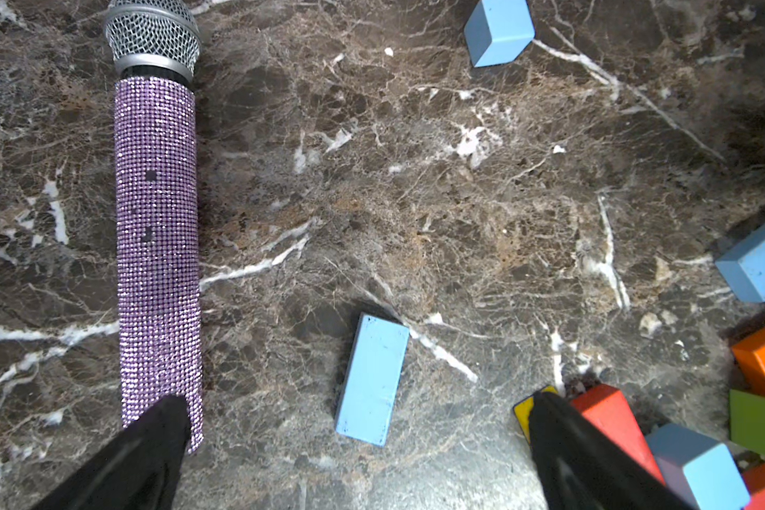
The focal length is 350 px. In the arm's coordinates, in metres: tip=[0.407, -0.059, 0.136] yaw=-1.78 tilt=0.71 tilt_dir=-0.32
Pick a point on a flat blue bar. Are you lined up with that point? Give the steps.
Flat blue bar: at (371, 379)
Spot straight below the gripper: (336, 347)
Offset right in the picture ≈ 0.019 m
Offset up in the picture ≈ -0.014 m
Picture right, in the arm's axes = (cos(yaw), sin(yaw)) = (cos(-1.78), sin(-1.78)) = (-0.208, -0.978)
Picture up, in the arm's axes = (-sin(yaw), cos(yaw)) = (0.978, -0.208)
Move = offset right * picture right + offset up * picture up = 0.019 * (-0.208, -0.978) + (-0.014) * (0.978, -0.208) = (-0.018, -0.016) m
Target = tip + move = (0.407, -0.059) + (-0.018, -0.016) = (0.389, -0.075) m
Length of the move = sqrt((-0.018)^2 + (-0.016)^2) = 0.024 m
Lined up (within 0.02 m)? 0.024 >= 0.02, so no
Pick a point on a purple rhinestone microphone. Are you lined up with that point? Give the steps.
Purple rhinestone microphone: at (158, 230)
Spot straight below the gripper: (336, 347)
Offset right in the picture ≈ -0.090 m
Offset up in the picture ≈ 0.059 m
Picture right, in the arm's axes = (cos(yaw), sin(yaw)) = (cos(-1.78), sin(-1.78)) = (-0.208, -0.978)
Picture up, in the arm's axes = (-sin(yaw), cos(yaw)) = (0.978, -0.208)
Move = offset right * picture right + offset up * picture up = -0.090 * (-0.208, -0.978) + 0.059 * (0.978, -0.208) = (0.076, 0.076) m
Target = tip + move = (0.407, -0.059) + (0.076, 0.076) = (0.483, 0.017) m
Length of the move = sqrt(0.076^2 + 0.076^2) = 0.107 m
Lined up (within 0.02 m)? 0.107 >= 0.02, so no
